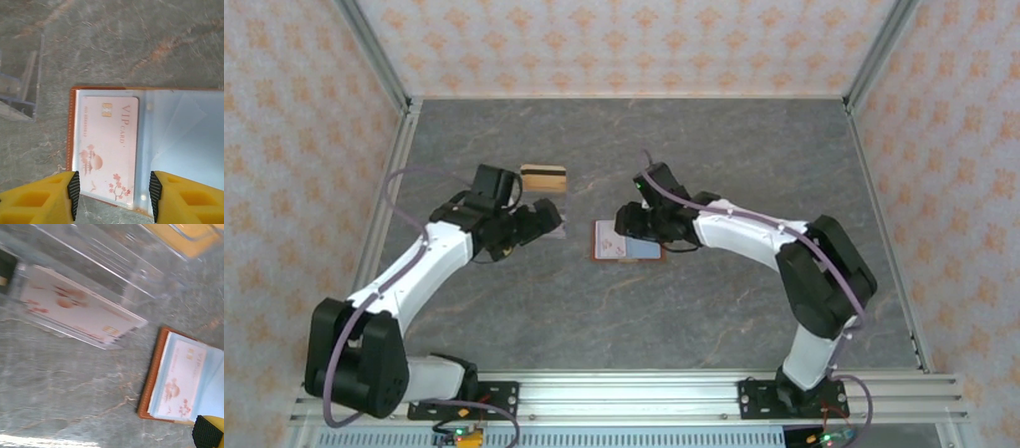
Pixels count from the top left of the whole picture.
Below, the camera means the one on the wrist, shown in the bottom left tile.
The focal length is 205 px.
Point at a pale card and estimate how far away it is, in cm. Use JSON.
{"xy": [78, 307], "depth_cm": 15.1}
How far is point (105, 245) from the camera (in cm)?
18.8
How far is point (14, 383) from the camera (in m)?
0.170
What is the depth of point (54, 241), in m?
0.170
